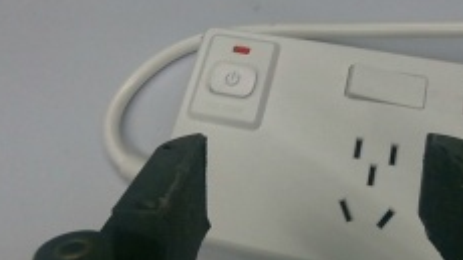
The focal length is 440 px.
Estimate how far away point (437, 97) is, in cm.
16.3
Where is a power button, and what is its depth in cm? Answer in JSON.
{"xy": [232, 75], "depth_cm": 17.1}
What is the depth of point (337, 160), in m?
0.158
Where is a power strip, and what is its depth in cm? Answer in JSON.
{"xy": [315, 113], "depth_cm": 16.5}
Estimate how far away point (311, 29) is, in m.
0.196
